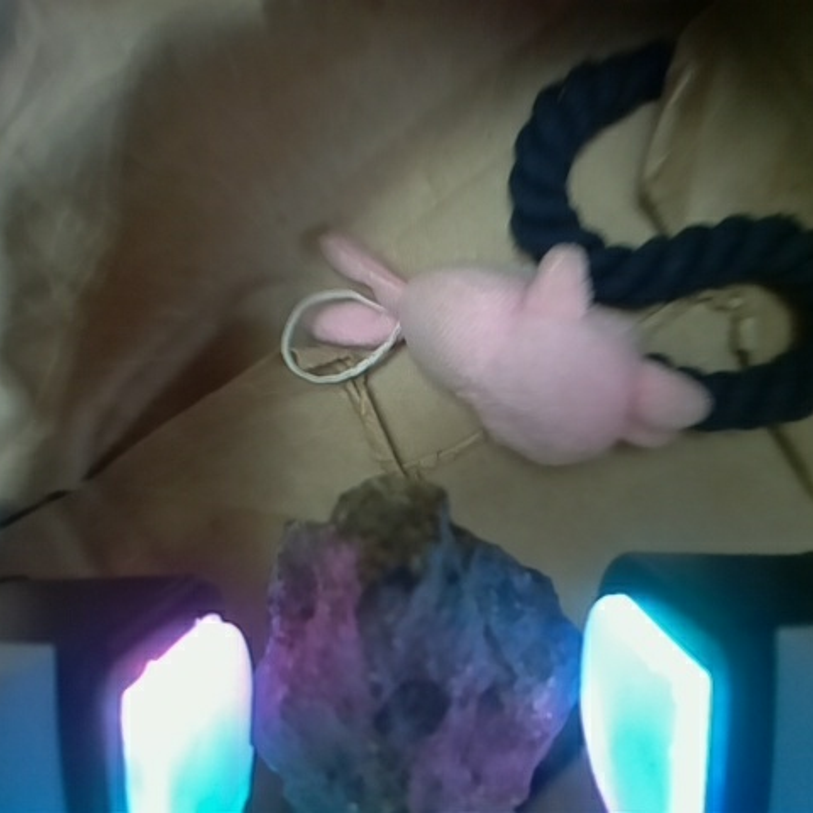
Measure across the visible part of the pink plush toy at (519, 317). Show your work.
True span ≈ 4.4 cm
Opposite edges: (467, 406), (562, 246)
Span in pixels = √((562 − 467)² + (406 − 246)²) = 186 px
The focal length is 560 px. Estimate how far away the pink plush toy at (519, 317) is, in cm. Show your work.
Depth = focal length × true span ÷ span in pixels = 560 × 4.4 ÷ 186 = 13.2 cm
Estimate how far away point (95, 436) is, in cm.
16.3
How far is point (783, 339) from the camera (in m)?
0.15
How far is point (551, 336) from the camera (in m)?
0.12
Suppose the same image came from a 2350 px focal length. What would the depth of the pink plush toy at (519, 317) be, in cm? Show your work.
Depth = focal length × true span ÷ span in pixels = 2350 × 4.4 ÷ 186 = 55.6 cm
